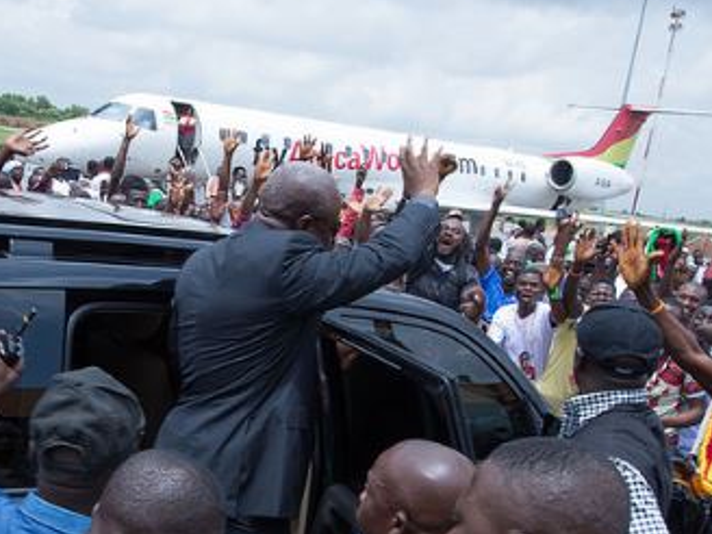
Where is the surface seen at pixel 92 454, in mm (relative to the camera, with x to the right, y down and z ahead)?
(-576, 412, 2146)

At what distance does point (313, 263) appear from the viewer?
2.90 m

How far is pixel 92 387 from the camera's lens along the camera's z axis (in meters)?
2.25

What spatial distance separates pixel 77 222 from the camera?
10.4ft

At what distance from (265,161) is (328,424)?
1.53 m

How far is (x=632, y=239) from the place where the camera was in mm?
3613

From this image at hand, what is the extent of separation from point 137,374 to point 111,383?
44.2 inches

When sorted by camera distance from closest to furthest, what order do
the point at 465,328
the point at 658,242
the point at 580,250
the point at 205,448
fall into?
the point at 205,448, the point at 465,328, the point at 580,250, the point at 658,242

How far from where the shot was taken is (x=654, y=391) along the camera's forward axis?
5.75m

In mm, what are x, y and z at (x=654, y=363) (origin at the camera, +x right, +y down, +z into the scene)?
(914, 296, 2894)

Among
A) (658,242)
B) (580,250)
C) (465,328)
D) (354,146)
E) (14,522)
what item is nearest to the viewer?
(14,522)

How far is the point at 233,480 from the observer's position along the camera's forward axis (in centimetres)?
287

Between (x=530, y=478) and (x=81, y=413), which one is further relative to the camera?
(x=81, y=413)

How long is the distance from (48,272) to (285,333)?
2.33 feet

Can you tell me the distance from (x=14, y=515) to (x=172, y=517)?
0.56 m

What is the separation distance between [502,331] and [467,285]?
53cm

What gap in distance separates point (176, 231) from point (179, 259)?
0.20 meters

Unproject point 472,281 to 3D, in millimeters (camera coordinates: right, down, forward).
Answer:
(878, 107, 7220)

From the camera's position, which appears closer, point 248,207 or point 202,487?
point 202,487

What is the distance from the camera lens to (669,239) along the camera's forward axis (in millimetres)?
6211

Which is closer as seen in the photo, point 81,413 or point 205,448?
point 81,413

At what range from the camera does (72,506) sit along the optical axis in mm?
2171

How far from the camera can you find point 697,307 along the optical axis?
22.4 ft
